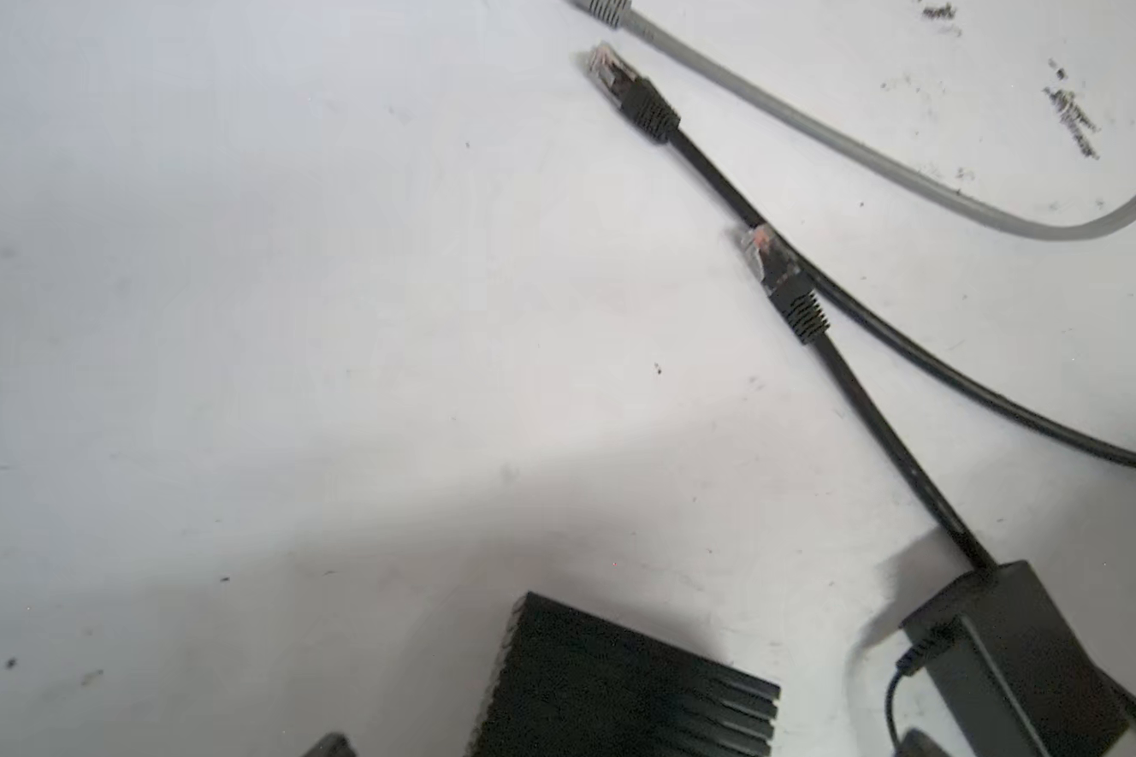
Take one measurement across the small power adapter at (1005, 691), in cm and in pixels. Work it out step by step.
True size ≈ 4.1 cm
Edges: (960, 725), (1076, 638)
Apparent size = √((1076 - 960)² + (725 - 638)²) = 145 px
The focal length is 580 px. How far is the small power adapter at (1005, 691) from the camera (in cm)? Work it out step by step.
Distance = focal length × true size / apparent size = 580 × 4.1 / 145 = 16.4 cm
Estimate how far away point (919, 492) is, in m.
0.203
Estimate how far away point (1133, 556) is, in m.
0.218
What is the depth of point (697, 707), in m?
0.133
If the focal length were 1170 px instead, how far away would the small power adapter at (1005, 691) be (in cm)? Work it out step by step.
Distance = focal length × true size / apparent size = 1170 × 4.1 / 145 = 33.1 cm
